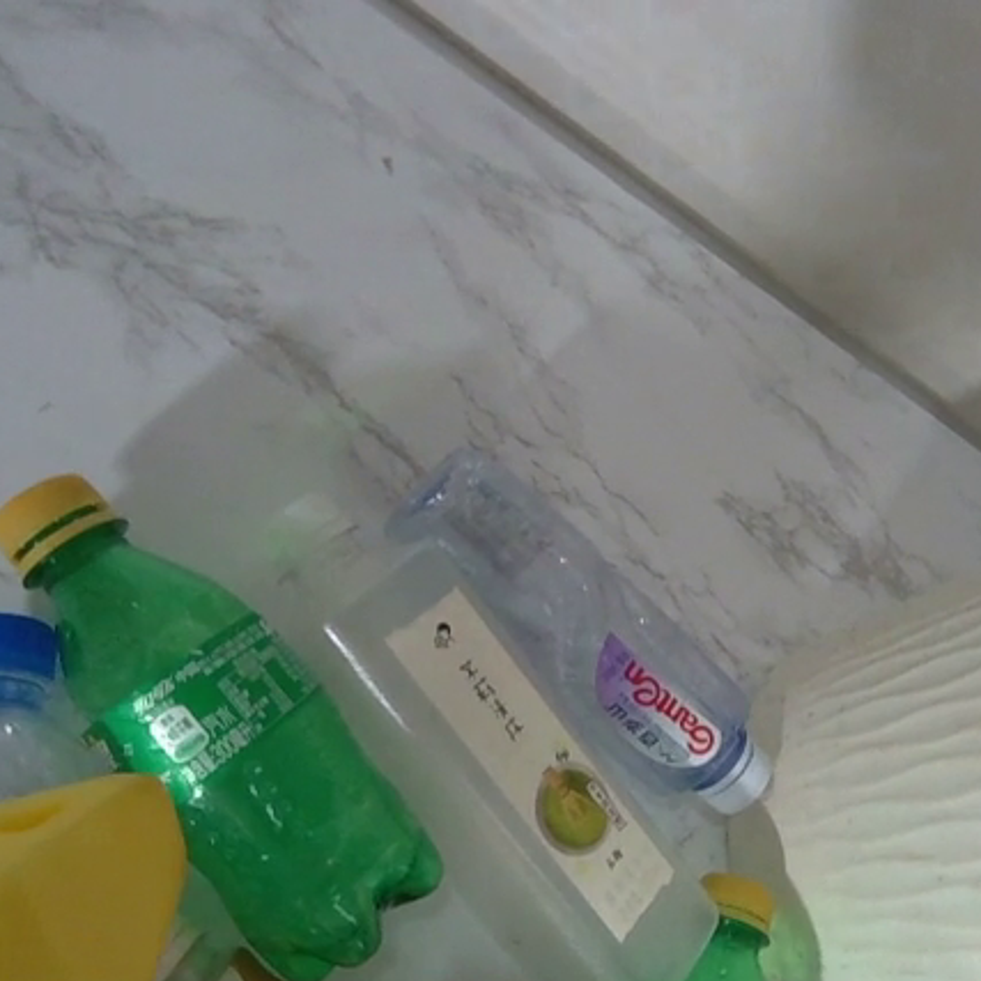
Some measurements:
**Distance from the end of the fingers to the green bottle @ (196, 694), please.
[a] 45.3 cm
[b] 17.7 cm
[c] 28.4 cm
[d] 11.1 cm**
[b]

**After going 20 cm forward, am I still short of the yellow cap @ (58, 506)?
[a] Yes
[b] No**
[b]

**Is the yellow cap @ (58, 506) further left than the gripper is?
[a] Yes
[b] No**
[a]

